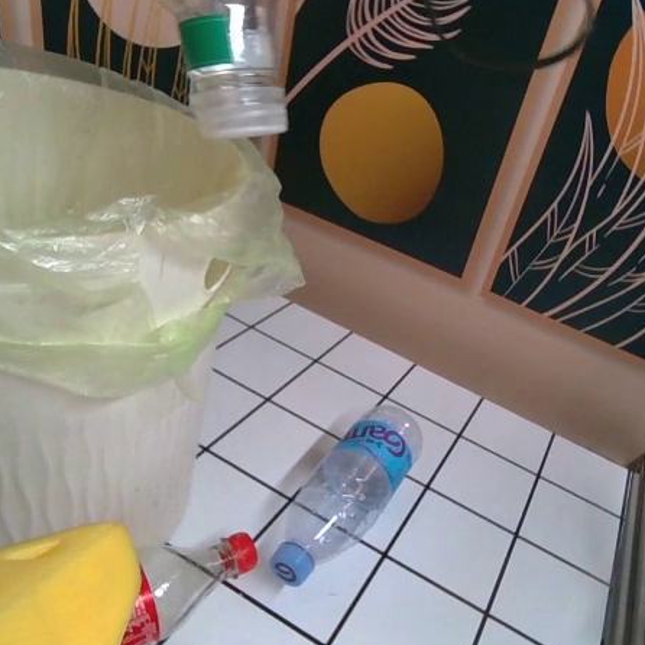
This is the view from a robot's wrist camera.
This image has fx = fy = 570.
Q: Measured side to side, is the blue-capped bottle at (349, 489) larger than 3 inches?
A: No.
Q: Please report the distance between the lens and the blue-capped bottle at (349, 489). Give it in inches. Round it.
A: Approx. 19 inches.
